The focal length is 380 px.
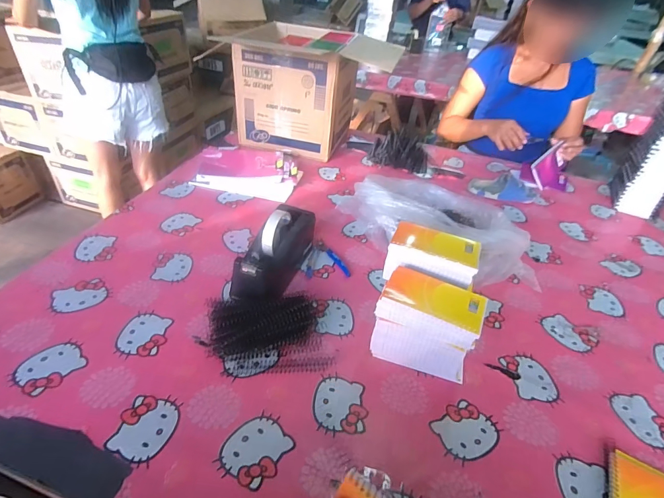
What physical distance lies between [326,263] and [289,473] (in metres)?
0.394

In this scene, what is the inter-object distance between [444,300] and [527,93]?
3.503 ft

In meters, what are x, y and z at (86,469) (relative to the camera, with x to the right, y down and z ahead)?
(-0.283, 0.254, 0.426)

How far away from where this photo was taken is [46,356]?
1.757 ft

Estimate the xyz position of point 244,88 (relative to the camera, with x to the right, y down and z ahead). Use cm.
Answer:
(-25.3, -45.7, 107.1)

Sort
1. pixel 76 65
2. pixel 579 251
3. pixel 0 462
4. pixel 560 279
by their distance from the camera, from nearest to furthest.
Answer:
pixel 0 462 → pixel 560 279 → pixel 579 251 → pixel 76 65

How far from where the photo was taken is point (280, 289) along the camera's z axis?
26.39 inches

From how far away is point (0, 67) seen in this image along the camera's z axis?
1.961 metres

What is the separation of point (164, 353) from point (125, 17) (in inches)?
58.20

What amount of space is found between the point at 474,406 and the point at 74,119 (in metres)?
1.844

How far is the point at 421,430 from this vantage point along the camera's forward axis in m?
0.511

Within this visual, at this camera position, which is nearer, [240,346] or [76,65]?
[240,346]

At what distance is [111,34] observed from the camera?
4.629 ft

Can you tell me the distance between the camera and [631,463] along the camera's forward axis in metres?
0.491

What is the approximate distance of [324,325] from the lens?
0.629 metres

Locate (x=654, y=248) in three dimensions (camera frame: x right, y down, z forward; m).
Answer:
(0.775, -0.001, 0.935)

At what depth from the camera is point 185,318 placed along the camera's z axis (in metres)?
0.616

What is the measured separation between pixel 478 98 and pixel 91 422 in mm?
1400

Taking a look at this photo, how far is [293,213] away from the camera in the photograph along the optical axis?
72.8cm

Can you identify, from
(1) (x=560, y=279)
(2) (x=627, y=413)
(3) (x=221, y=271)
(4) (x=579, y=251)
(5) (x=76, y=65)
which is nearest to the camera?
(2) (x=627, y=413)

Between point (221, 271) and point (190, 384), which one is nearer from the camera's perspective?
point (190, 384)

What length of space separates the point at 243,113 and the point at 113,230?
1.743 feet

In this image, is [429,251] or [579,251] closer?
[429,251]
